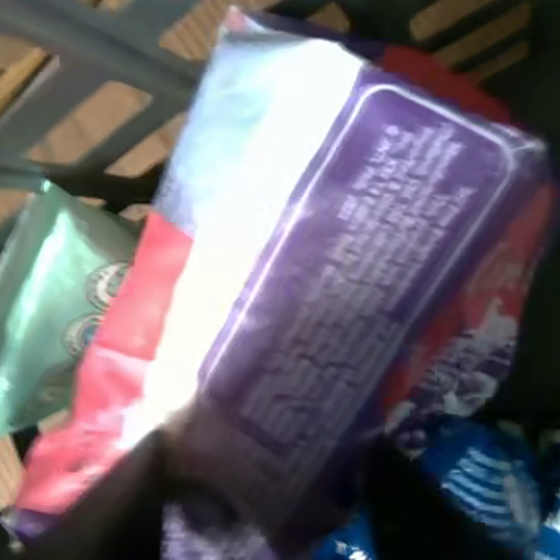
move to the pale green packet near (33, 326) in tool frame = left: 2.1 inches, up: 0.4 inches, forward: 1.2 inches
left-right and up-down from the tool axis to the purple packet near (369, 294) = right: 0.6 inches, up: 1.6 inches
